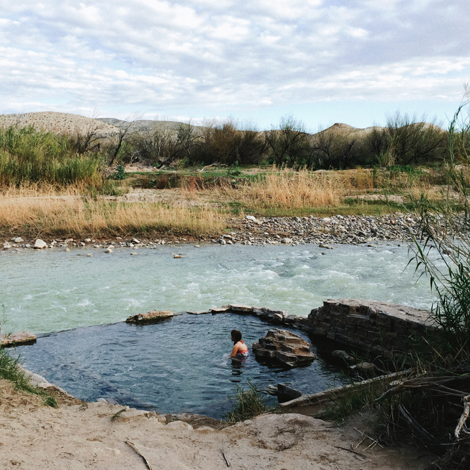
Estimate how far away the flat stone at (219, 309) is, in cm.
777.7
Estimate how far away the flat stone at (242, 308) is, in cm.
773.0
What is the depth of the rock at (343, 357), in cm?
599.6
